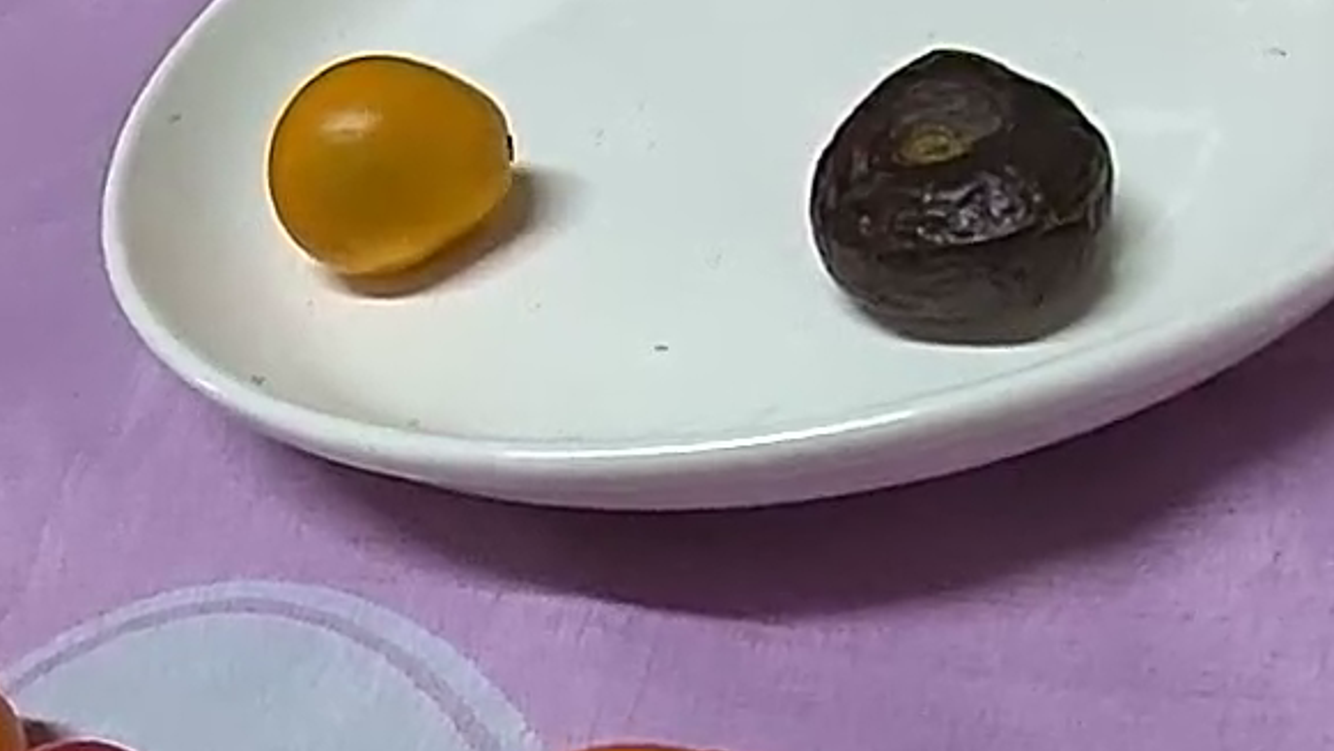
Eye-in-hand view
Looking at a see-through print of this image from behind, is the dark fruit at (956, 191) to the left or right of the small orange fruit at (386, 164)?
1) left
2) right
1
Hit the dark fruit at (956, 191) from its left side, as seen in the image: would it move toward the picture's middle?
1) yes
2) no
2
